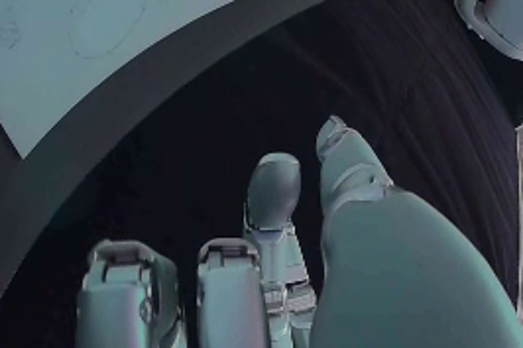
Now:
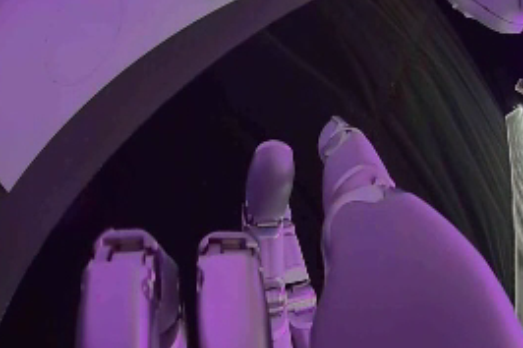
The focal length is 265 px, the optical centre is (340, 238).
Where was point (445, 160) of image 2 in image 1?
[454, 167]
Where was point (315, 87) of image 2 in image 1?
[329, 86]
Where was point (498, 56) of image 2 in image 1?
[510, 74]
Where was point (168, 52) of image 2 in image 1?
[189, 36]
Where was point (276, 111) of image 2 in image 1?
[289, 106]
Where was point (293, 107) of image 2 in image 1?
[307, 103]
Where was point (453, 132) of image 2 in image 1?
[463, 141]
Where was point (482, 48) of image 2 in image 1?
[495, 59]
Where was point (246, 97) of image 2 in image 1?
[261, 90]
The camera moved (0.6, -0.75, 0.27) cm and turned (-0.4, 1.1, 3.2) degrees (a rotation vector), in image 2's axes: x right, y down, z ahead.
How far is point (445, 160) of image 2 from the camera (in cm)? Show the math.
In image 1: (454, 167)
Lens distortion: too large to triangulate
Depth by eye ≈ 115.0 cm
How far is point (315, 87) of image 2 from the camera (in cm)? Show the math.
In image 1: (329, 86)
Lens distortion: too large to triangulate
Depth by eye ≈ 73.2 cm
